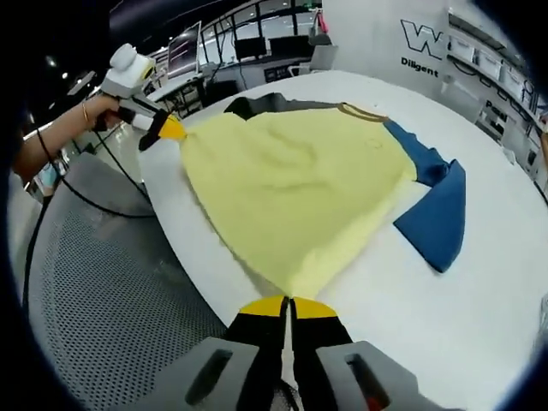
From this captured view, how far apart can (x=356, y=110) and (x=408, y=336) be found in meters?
0.462

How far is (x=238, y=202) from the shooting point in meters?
0.219

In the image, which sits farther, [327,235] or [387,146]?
[387,146]

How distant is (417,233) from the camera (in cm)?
16.9

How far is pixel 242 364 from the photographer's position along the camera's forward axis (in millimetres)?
46

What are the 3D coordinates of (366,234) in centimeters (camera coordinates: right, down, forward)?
(8.5, 2.1, 17.4)

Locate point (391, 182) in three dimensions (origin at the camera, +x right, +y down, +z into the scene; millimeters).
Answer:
(147, -43, 214)

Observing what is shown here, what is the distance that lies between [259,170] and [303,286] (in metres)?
0.170

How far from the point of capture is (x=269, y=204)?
21.1cm

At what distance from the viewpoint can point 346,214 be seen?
0.622 ft

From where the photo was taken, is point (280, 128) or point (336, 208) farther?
point (280, 128)

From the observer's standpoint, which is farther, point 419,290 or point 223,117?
point 223,117

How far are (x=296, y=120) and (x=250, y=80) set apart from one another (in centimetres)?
212.8

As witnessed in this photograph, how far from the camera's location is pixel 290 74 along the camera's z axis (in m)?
1.826

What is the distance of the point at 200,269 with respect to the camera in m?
0.174

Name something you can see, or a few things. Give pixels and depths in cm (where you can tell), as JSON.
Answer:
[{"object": "table", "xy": [479, 300]}, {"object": "blue sleeve", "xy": [437, 214], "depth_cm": 17.7}, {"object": "black cable", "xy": [81, 197]}]

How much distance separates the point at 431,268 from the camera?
0.465 ft

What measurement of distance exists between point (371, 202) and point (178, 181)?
0.979 feet
